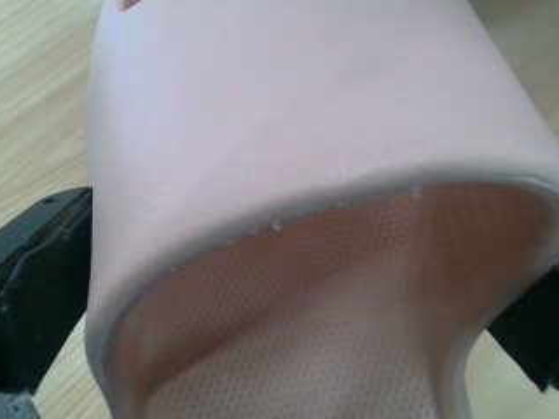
Camera distance of the surface at (549, 318)? Give it in millimetres. Format: JSON -> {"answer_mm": 74}
What distance separates the surface at (48, 236) from the camera? Give it in millimetres. Format: JSON -> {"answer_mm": 69}
Camera-to-surface at (542, 353) range? Give it in millimetres. Format: JSON -> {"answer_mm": 75}
How far is the surface at (524, 39) from where the picture was taken? Give it in millimetres. Format: JSON -> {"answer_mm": 240}
Which one is farther, camera-wise: the surface at (250, 334) or the surface at (481, 154)? Format: JSON -> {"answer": "surface at (250, 334)"}
